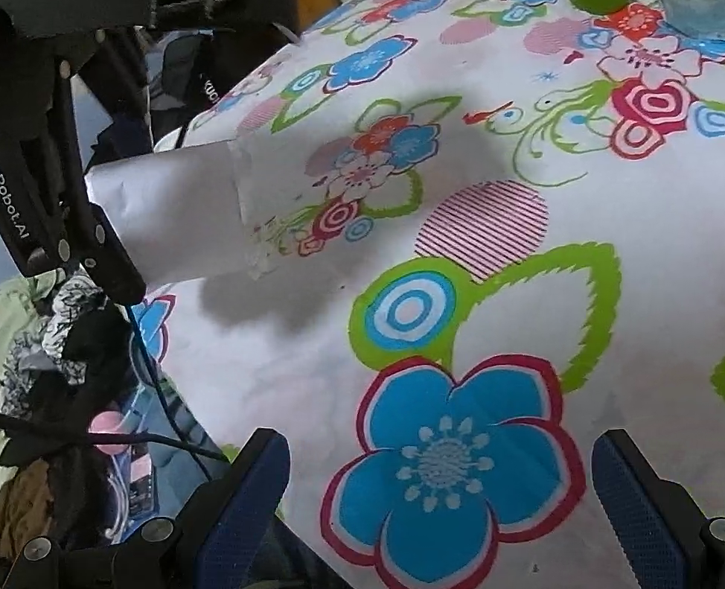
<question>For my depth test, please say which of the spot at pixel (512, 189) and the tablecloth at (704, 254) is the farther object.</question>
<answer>I think the spot at pixel (512, 189).</answer>
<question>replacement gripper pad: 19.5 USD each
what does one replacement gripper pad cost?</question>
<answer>19.5 USD</answer>
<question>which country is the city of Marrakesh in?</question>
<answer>Marrakesh is in Morocco.</answer>
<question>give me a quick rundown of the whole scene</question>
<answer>A table covered with a white cloth printed with colourful flowers fills most of the view. A black robot arm at the upper left is next to a piece of white paper or cloth, and two dark gripper fingers show at the bottom. Clothes, cables and other clutter are down on the left beside the table.</answer>
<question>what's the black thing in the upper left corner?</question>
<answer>It's part of a black robot arm with a gripper.</answer>
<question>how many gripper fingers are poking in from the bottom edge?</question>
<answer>two</answer>
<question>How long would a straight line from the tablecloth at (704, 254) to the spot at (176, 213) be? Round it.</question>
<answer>Somewhere around 21 centimetres.</answer>
